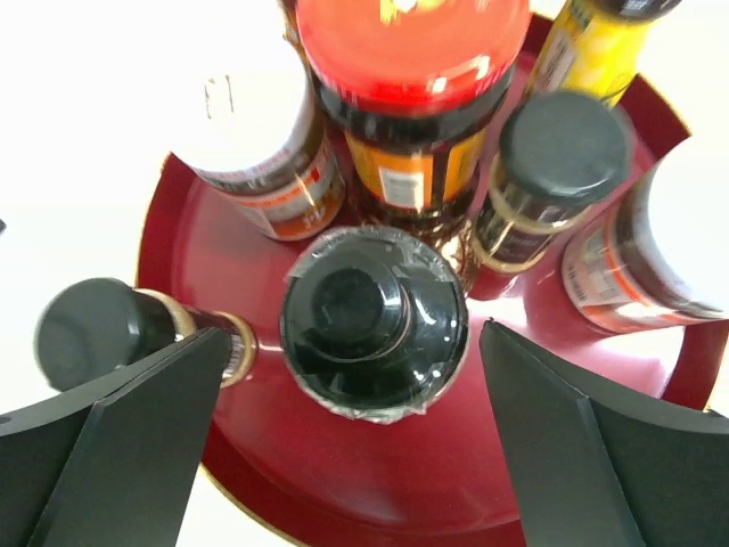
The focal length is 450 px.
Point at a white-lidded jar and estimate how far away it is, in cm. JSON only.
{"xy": [248, 131], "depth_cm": 16.6}
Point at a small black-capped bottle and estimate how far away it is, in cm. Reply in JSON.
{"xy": [376, 313], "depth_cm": 10.8}
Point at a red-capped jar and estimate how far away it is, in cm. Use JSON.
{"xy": [414, 74], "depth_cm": 11.9}
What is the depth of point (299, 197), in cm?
20.5
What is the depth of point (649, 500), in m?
0.061
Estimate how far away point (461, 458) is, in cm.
22.4
